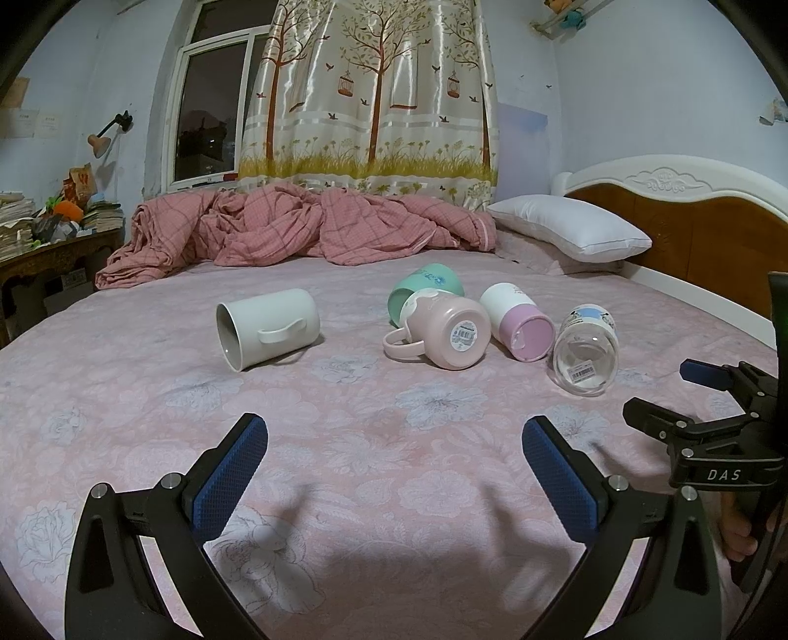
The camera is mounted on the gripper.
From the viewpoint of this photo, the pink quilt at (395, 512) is 0.15m away.
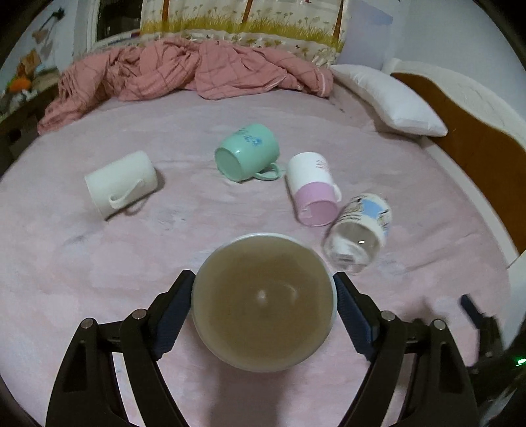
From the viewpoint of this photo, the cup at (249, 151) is 0.32m away.
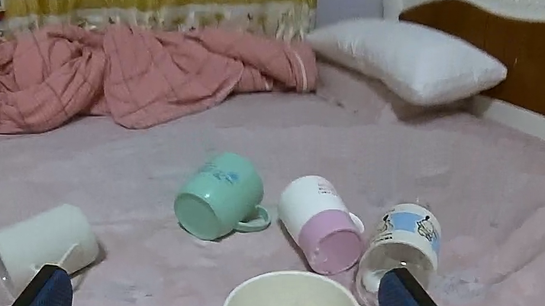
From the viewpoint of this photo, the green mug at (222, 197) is 0.43m away.
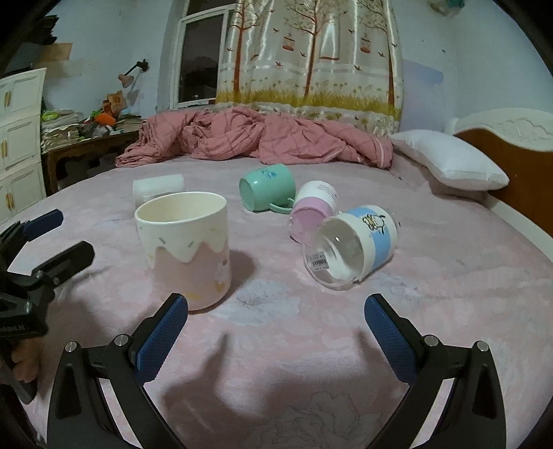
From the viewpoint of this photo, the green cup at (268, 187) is 0.40m away.
